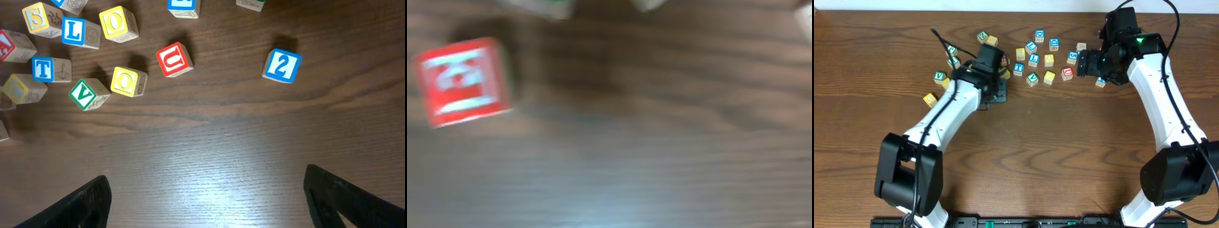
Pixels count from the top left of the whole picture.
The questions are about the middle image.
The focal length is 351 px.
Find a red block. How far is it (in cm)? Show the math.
Pixel: (465, 82)
Edge pixels: (455, 43), (473, 119)
Size in pixels = sqrt((473 - 455)^2 + (119 - 43)^2) = 78 px
Physical size ≈ 3.1 cm
Depth = focal length * physical size / size in pixels = 351 * 3.1 / 78 = 14.0 cm
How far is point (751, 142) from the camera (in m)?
0.185
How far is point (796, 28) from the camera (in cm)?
18.1
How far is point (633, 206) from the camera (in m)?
0.183
